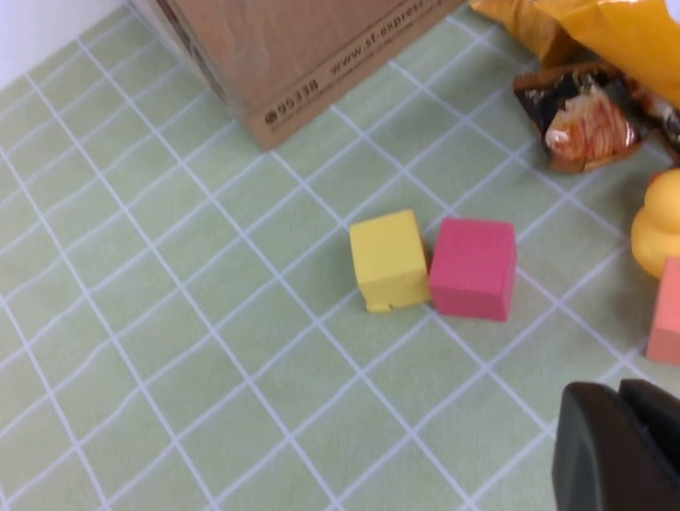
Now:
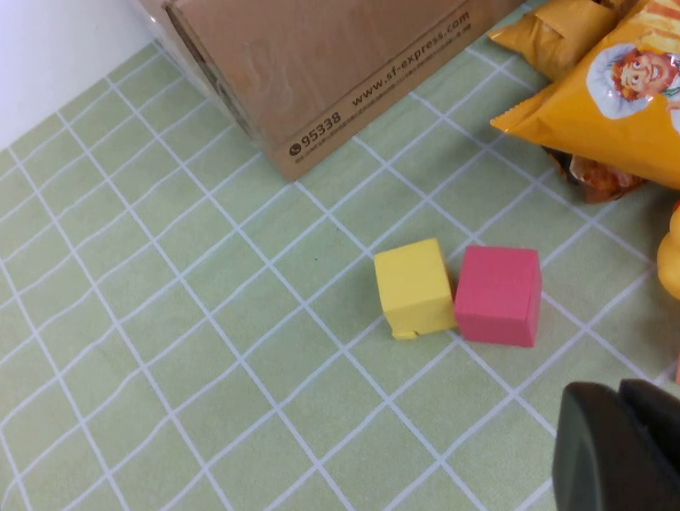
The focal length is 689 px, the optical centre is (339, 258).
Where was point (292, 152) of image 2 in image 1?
[268, 120]
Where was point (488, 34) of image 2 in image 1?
[469, 3]
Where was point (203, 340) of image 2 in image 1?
[174, 311]
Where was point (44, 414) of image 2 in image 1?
[11, 384]
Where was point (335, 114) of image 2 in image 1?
[313, 81]
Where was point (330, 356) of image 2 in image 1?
[303, 329]
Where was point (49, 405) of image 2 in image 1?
[17, 375]
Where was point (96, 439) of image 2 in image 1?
[65, 410]
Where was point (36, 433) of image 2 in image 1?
[3, 404]
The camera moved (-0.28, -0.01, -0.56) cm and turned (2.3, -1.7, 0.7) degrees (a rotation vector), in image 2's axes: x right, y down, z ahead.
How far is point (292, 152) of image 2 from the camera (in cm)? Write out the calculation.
In image 1: (268, 120)
Lens distortion: small
Without the rotation = (268, 120) rotated by (-2.3, 1.7, -0.7) degrees = (288, 150)
Disparity in x = 288 - 292 = -4 px, too small to triangulate
Depth ≈ 43.0 cm
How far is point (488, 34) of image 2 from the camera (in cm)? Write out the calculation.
In image 1: (469, 3)
Lens distortion: small
Without the rotation = (469, 3) rotated by (-2.3, 1.7, -0.7) degrees = (485, 31)
Disparity in x = 485 - 488 = -3 px, too small to triangulate
Depth ≈ 45.5 cm
